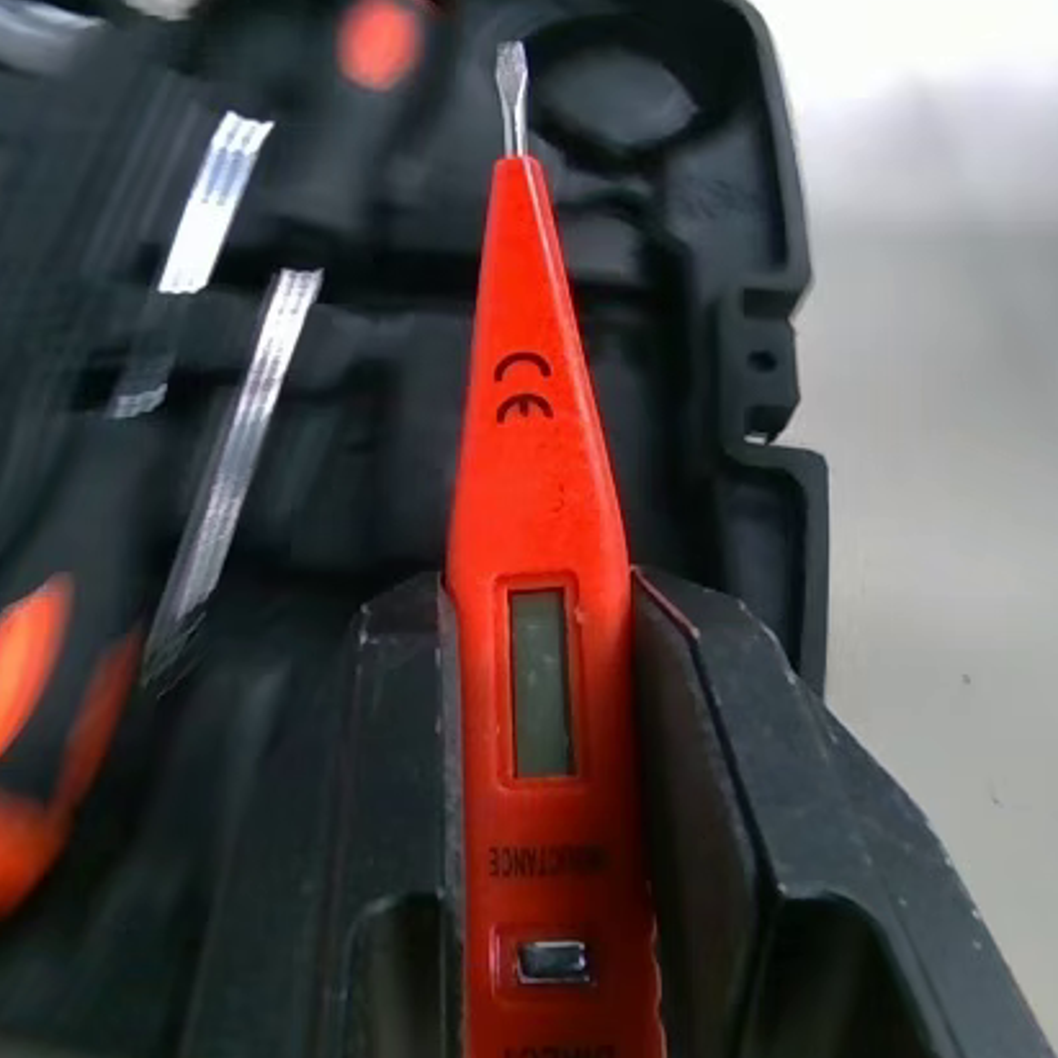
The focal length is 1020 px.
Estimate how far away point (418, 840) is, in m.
0.060
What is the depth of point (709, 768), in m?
0.065
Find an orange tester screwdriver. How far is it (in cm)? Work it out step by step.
Location: (523, 577)
Endpoints: (449, 597), (629, 592)
Span in the image = √((629 - 449)² + (597 - 592)²) = 180 px
Actual span ≈ 1.5 cm
Depth = focal length × actual span / span in the image = 1020 × 1.5 / 180 = 8.5 cm
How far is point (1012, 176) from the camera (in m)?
0.234
